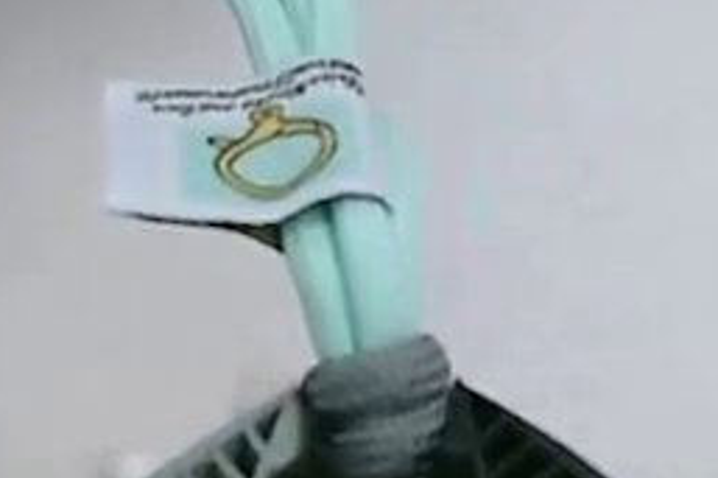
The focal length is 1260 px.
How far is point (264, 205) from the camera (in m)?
0.136
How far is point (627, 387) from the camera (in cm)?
32.4
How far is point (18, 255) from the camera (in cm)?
34.6
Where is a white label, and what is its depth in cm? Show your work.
Location: (277, 146)
Endpoints: (108, 164), (371, 131)
Size in the image = √((371 − 108)² + (164 − 131)²) = 265 px
Real size ≈ 2.9 cm
Depth = focal length × real size ÷ size in the image = 1260 × 2.9 ÷ 265 = 13.8 cm
